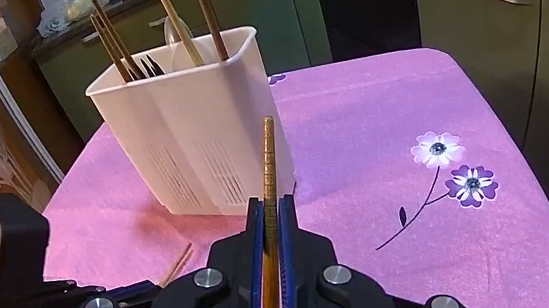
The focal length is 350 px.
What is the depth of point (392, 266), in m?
0.235
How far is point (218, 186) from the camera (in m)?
0.298
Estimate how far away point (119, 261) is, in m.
0.313
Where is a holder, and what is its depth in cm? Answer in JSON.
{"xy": [189, 126], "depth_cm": 25.7}
